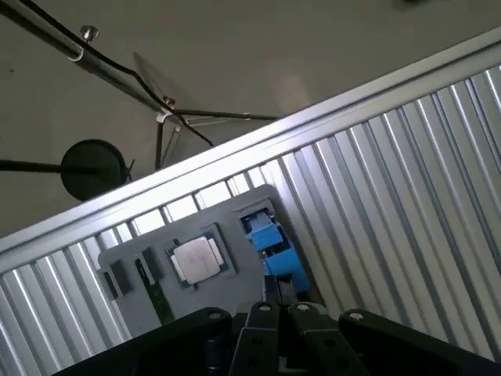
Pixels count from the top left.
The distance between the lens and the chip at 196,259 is 13 inches.
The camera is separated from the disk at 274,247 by 8 inches.
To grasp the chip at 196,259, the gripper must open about 2 inches.
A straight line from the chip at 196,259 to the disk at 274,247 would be 6 inches long.
